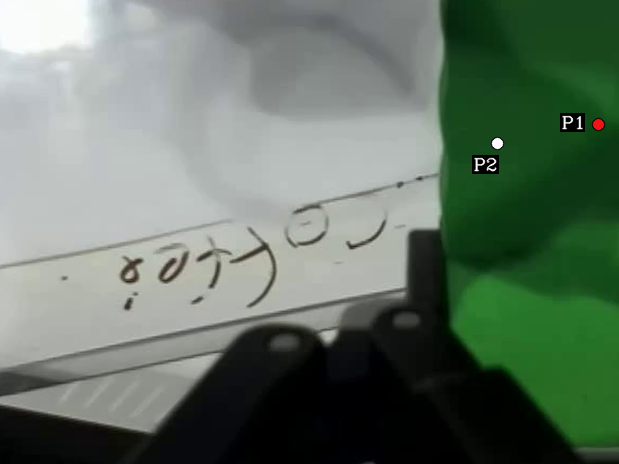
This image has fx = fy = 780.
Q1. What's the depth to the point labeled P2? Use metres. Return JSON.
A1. {"value_m": 0.138}

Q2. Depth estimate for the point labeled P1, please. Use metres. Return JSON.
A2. {"value_m": 0.134}

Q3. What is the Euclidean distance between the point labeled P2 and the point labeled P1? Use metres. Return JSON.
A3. {"value_m": 0.018}

